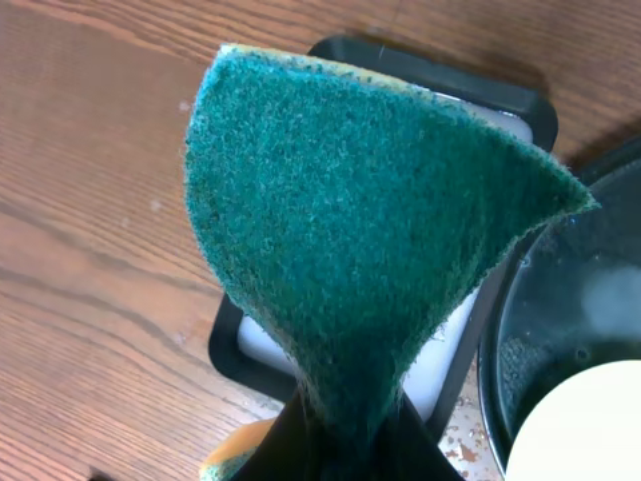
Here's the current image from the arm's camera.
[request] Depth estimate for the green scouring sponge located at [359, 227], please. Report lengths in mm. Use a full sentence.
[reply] The camera sees the green scouring sponge located at [359, 227] at a depth of 68 mm.
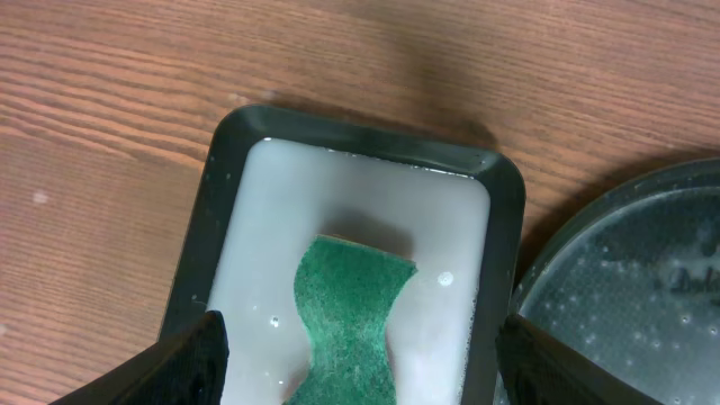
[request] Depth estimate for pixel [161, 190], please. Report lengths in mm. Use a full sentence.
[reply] The camera sees pixel [161, 190] at a depth of 252 mm.
